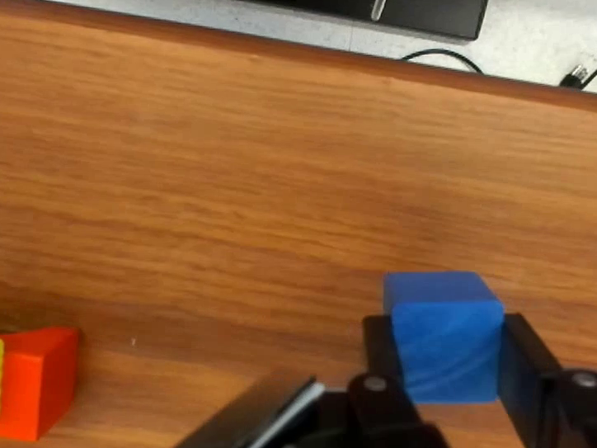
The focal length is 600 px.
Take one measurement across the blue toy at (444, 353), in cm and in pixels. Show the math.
Actual size ≈ 4.1 cm
Edge pixels: (443, 272), (446, 403)
Size in the image = √((446 − 443)² + (403 − 272)²) = 131 px
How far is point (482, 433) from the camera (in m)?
0.232
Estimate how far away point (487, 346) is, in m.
0.171
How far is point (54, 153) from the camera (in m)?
0.207
